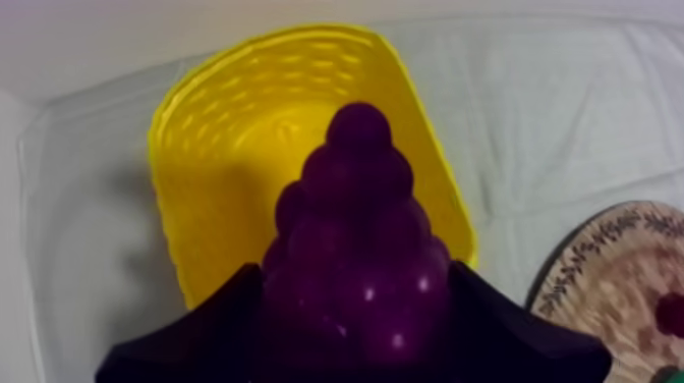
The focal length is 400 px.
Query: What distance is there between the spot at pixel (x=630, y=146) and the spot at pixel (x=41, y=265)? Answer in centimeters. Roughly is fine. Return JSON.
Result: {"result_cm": 70}
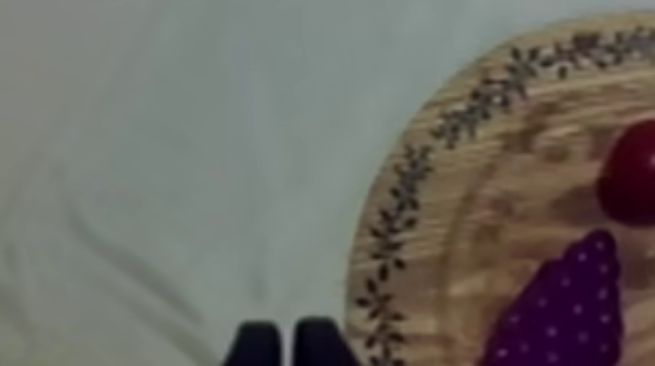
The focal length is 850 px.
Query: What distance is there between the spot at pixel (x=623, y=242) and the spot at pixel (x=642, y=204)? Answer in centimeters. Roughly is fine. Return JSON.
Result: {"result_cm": 3}
